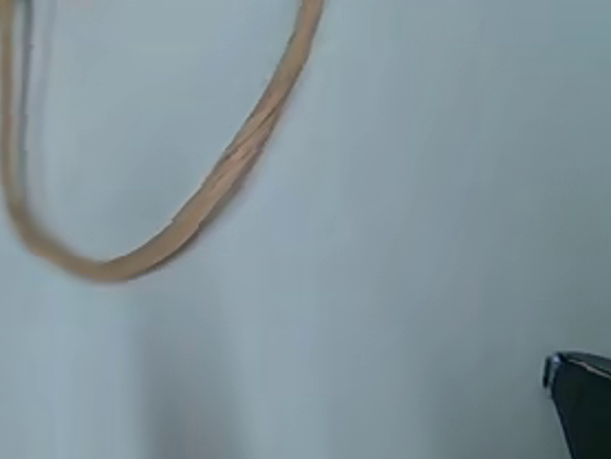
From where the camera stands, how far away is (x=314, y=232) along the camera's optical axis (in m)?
0.134

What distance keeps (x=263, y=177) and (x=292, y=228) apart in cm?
1.1

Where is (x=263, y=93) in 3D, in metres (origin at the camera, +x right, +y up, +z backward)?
(-0.007, 0.022, -0.145)

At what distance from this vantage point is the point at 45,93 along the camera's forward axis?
190 millimetres

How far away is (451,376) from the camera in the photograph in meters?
0.114

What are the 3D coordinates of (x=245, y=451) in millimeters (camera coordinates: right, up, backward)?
(-9, -35, -134)

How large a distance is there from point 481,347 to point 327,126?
1.69 inches

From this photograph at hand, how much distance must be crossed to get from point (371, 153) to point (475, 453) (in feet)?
0.148

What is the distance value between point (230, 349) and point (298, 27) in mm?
53

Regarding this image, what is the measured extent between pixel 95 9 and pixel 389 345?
10.4 cm

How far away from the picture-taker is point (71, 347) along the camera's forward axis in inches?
6.53

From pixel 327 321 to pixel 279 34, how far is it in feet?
0.160

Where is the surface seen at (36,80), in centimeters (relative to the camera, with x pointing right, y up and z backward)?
(-6.1, 3.4, -19.3)

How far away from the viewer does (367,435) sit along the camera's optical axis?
0.121m

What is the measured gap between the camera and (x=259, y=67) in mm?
147

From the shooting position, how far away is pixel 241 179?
0.146 metres

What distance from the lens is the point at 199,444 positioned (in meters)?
0.140

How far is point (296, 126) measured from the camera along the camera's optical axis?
0.140 metres
